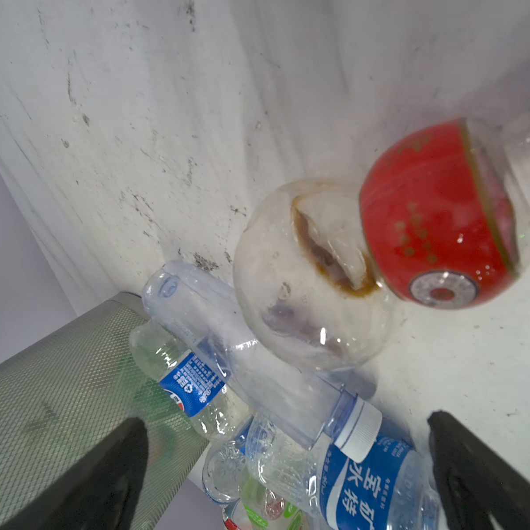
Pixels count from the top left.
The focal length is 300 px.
The forward distance from the fingertips along the gripper's axis to the Pocari Sweat bottle near (x=378, y=494) is 3.5 cm.
Measured left/right from the fingertips, the multicoloured label near (x=192, y=385) sits 8.0 cm to the left.
In end-effector coordinates, the vertical delta from the gripper's pointing axis to the Pocari Sweat bottle near (x=378, y=494) is 10.8 cm down.
Horizontally, the Pocari Sweat bottle near (x=378, y=494) is offset from the gripper to the right.
